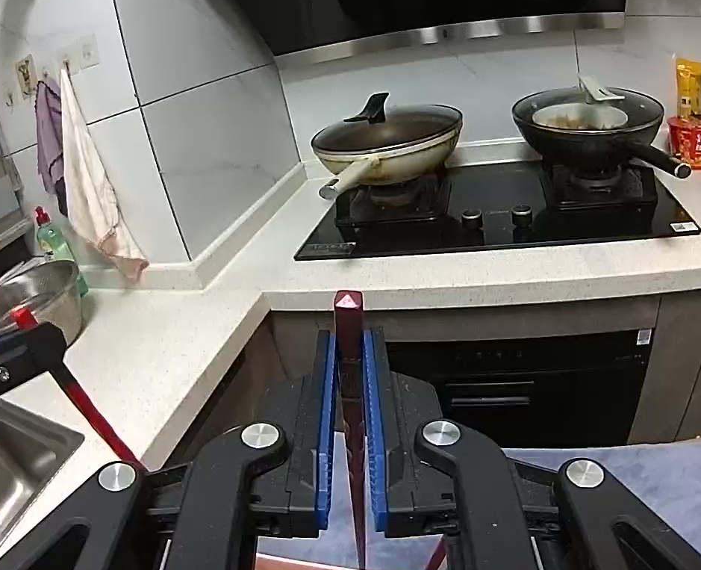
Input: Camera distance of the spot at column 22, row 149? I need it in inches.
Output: Approximately 32.1 inches.
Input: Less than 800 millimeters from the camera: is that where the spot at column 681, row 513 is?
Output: Yep.
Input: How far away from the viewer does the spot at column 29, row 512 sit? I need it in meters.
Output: Roughly 0.420 meters from the viewpoint.
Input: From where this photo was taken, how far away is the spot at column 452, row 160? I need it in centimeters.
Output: The camera is 114.1 centimeters from the spot at column 452, row 160.
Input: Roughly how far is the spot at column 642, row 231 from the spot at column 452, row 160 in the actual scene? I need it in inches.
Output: I'd say 22.4 inches.
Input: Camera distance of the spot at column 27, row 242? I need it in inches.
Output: 37.3 inches.
